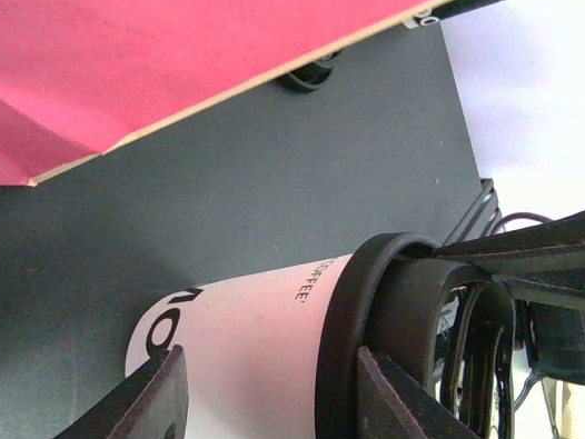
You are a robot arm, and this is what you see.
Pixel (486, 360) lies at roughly 13.1 centimetres from the camera.
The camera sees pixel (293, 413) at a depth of 9.7 centimetres.
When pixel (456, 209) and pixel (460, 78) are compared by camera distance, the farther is pixel (460, 78).
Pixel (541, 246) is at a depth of 10.9 centimetres.
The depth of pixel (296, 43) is 7.5 centimetres.
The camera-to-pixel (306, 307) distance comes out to 10.7 centimetres.
